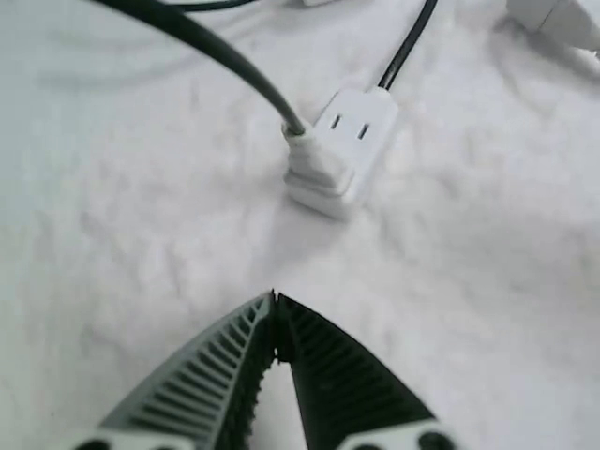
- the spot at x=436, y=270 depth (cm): 15.6
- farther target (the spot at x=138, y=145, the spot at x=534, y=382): spot at x=138, y=145
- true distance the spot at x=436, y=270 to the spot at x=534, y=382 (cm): 4.7
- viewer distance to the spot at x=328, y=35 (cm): 20.7
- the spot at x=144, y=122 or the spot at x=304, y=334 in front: spot at x=304, y=334
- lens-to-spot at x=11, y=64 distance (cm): 24.9
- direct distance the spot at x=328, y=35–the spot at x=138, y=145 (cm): 10.7
